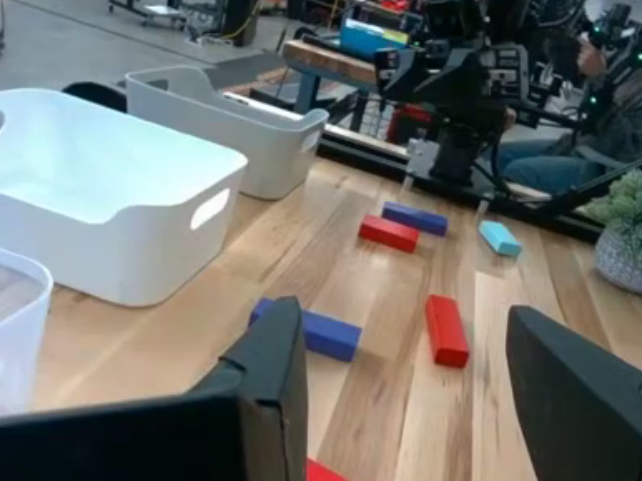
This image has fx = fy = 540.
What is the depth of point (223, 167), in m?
0.44
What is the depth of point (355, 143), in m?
0.81
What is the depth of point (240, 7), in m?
4.40
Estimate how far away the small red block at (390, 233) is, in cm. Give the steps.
Physical size ≈ 6.0 cm
Edge pixels: (361, 224), (416, 242)
Apparent size = √((416 − 361)² + (242 − 224)²) = 58 px
Depth = focal length × physical size / apparent size = 540 × 6.0 / 58 = 55.9 cm
